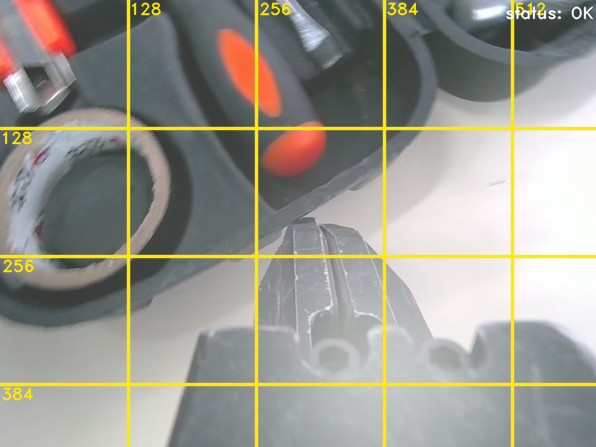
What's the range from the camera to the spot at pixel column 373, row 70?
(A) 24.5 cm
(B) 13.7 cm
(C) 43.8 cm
B
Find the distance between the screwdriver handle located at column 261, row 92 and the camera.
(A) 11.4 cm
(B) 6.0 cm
A
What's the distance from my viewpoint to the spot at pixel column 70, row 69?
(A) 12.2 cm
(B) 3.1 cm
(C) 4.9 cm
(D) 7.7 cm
A
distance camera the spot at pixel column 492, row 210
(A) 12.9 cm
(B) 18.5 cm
A
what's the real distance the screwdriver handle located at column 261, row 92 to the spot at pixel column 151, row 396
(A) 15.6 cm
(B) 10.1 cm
B
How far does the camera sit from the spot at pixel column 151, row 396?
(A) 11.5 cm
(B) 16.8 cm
A
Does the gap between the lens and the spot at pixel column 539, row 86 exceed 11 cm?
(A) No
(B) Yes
B
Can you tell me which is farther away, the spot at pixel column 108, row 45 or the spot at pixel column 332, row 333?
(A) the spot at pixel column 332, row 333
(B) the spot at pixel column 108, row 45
B
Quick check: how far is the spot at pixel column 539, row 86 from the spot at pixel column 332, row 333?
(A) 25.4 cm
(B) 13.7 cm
B
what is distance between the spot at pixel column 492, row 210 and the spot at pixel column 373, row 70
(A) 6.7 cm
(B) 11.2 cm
A
